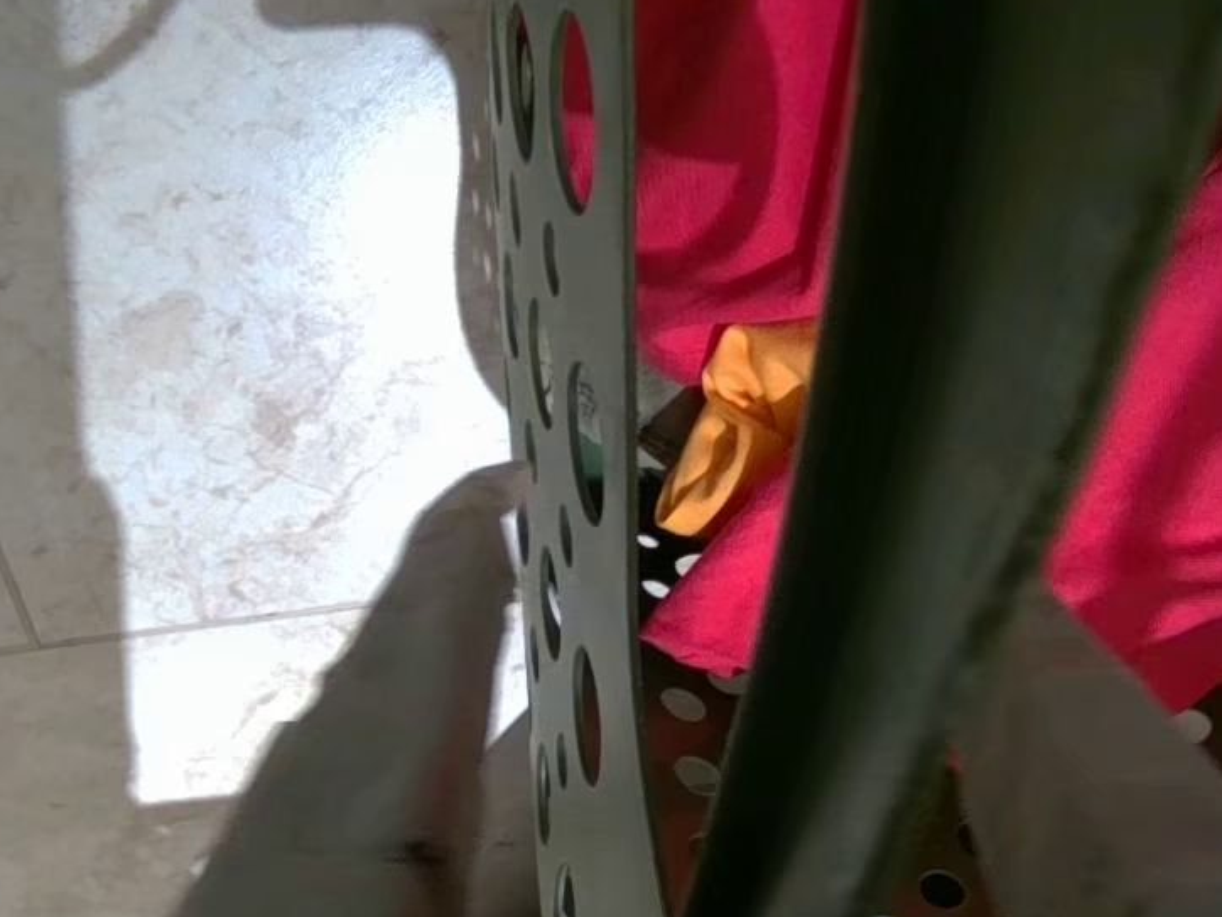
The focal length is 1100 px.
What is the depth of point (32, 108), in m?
0.383
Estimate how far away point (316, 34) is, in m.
0.387
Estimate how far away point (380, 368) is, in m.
0.453
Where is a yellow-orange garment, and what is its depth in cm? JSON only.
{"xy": [745, 431], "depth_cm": 28.7}
